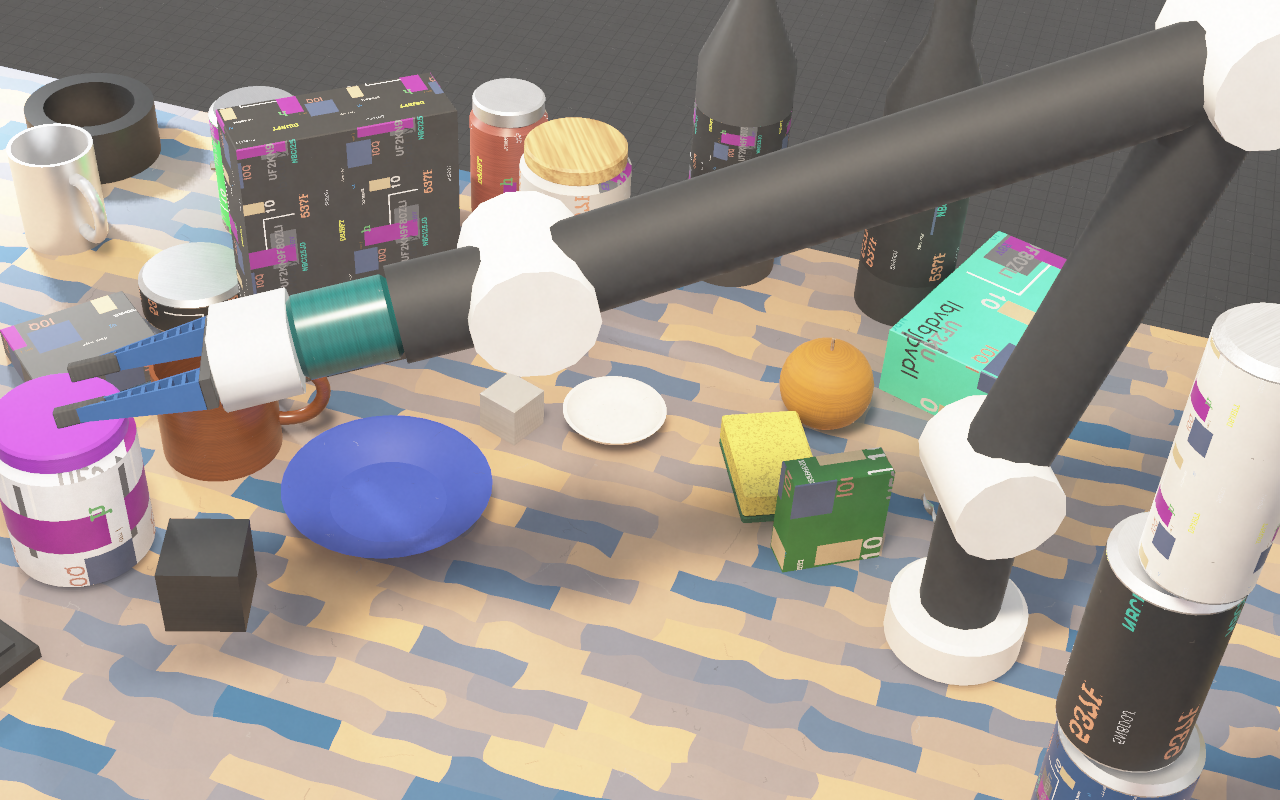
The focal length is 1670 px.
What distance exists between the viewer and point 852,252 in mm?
2956

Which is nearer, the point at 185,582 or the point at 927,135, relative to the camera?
the point at 927,135

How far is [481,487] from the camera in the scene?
1.143 metres

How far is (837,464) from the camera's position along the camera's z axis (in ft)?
3.563

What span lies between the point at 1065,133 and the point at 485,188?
0.660 m

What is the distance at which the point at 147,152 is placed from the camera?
1.450 meters

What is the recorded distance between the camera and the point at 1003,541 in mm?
976

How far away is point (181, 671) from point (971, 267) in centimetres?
66.3

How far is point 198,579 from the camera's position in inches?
40.33

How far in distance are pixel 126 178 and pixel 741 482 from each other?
2.103 feet

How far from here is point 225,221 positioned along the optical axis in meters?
1.378

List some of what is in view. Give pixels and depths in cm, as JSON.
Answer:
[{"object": "sponge", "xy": [760, 458], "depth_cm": 116.5}, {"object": "block", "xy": [206, 575], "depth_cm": 102.3}]

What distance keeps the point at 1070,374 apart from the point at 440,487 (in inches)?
17.85

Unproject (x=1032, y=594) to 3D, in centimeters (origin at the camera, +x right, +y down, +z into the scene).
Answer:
(26.2, 13.0, 111.5)

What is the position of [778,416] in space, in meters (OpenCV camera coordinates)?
(0.099, 0.012, 1.201)

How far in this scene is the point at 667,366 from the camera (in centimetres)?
128.2

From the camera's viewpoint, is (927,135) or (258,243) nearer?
(927,135)

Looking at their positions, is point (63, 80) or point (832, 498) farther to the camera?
point (63, 80)
